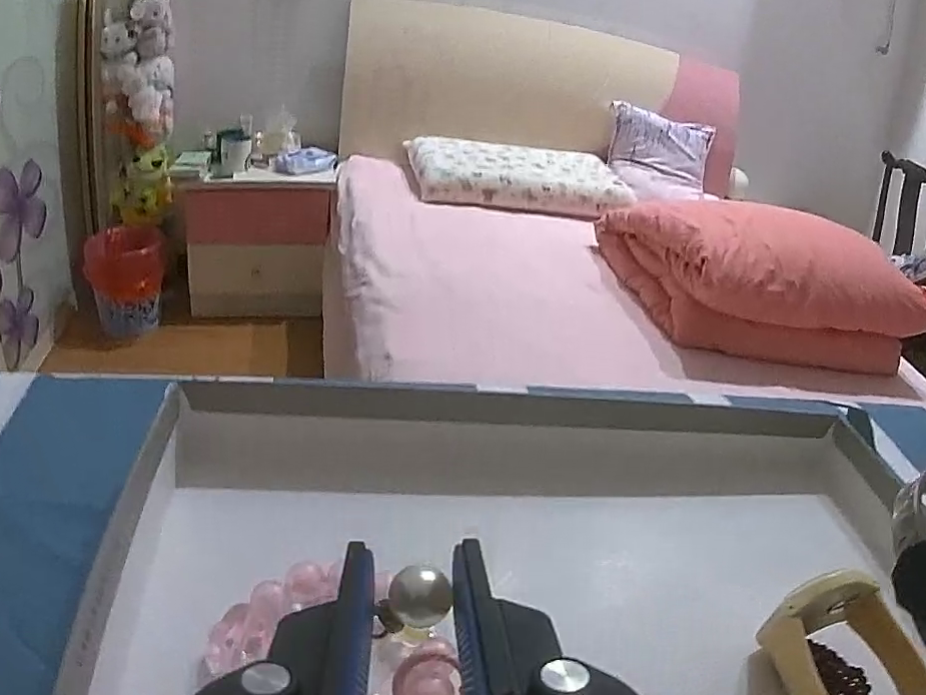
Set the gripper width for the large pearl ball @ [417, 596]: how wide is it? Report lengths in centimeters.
About 1.3cm, judging by the image.

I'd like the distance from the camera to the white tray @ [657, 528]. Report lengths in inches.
Around 9.3in.

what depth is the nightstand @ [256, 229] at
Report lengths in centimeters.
The camera is 171.6cm from the nightstand @ [256, 229].

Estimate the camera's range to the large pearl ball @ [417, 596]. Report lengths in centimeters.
11.7cm or so.

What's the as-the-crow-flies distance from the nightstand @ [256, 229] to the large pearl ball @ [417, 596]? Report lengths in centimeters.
About 175.8cm apart.

